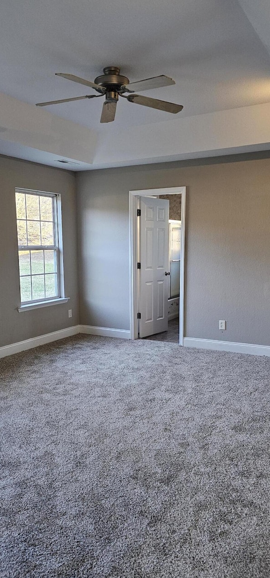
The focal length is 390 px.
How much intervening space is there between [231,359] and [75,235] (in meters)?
2.90

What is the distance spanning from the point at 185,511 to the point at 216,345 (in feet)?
10.1

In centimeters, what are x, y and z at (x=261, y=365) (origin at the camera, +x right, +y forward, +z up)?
(140, 426, -84)

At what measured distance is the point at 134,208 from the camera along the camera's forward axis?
5323 mm

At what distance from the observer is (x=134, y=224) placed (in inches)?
210

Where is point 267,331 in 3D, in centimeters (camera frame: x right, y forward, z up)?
(157, 457, -50)

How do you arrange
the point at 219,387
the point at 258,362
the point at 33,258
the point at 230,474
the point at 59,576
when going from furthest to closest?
the point at 33,258, the point at 258,362, the point at 219,387, the point at 230,474, the point at 59,576

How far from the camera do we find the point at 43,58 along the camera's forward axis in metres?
2.88

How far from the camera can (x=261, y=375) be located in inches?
156

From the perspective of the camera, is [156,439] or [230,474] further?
[156,439]

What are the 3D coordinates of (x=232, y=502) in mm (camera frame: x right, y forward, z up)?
(516, 2029, -1136)

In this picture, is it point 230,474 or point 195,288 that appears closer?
point 230,474

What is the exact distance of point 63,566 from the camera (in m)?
1.63

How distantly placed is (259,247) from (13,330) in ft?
10.3

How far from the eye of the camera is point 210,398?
340 centimetres

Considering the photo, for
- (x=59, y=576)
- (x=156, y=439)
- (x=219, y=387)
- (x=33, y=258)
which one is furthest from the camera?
(x=33, y=258)

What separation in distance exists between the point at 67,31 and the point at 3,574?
301cm

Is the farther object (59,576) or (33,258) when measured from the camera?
(33,258)

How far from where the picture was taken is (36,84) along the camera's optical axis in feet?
11.0

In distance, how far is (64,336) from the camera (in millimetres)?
5664

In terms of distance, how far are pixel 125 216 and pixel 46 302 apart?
1.62 metres

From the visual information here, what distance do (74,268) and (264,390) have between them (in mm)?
3343

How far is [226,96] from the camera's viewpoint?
368 cm
